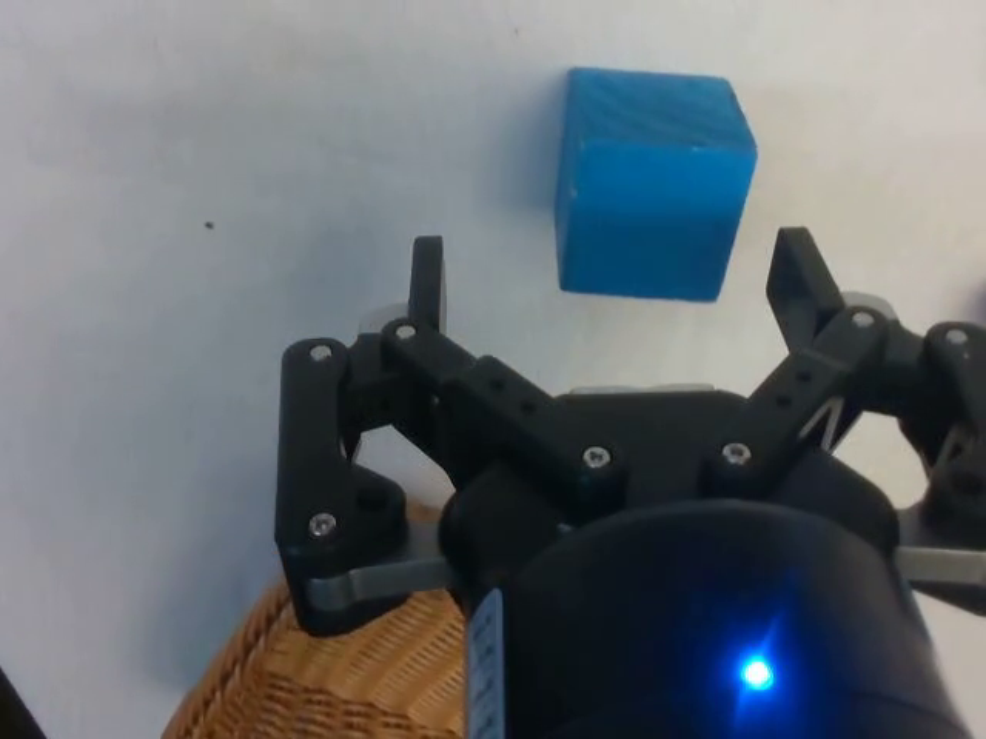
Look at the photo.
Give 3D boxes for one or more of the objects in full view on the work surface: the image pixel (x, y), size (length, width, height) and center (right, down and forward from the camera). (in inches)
- blue wooden cube: [657, 170], [1.9, 1.9, 2.2], [1.7, -2.3, 11.1] in

